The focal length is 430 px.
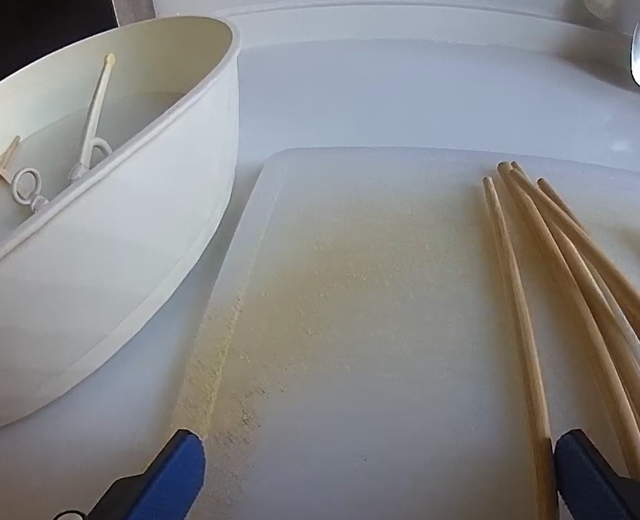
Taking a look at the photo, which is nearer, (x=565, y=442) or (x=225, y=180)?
(x=565, y=442)

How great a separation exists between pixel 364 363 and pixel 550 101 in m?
0.267

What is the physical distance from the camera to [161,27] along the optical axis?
0.833 feet

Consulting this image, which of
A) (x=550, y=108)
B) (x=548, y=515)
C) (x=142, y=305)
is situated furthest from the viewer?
(x=550, y=108)

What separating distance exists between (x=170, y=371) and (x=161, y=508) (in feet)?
0.234

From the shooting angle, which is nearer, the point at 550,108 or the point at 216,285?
the point at 216,285

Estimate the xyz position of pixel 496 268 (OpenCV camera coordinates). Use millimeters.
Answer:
(67, 2, 155)

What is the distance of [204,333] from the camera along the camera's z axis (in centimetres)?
14.9

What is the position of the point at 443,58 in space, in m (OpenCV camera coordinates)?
(0.105, -0.186, 0.350)

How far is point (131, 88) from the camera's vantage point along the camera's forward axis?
0.290 m

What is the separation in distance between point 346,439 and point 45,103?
34.5 cm

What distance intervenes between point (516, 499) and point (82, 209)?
0.144 meters

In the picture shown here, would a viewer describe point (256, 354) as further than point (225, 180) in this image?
No

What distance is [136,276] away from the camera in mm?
139

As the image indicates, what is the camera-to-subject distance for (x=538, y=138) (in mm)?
238

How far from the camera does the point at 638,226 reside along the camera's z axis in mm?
165

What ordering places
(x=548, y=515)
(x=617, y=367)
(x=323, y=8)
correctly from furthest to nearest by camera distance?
(x=323, y=8), (x=617, y=367), (x=548, y=515)

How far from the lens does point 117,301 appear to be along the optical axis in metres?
0.135

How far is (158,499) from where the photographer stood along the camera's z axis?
80mm

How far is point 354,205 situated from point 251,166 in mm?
74

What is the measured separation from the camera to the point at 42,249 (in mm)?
100

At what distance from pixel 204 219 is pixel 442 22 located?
1.151 feet

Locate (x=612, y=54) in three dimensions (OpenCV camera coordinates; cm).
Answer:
(30.8, -24.1, 35.7)
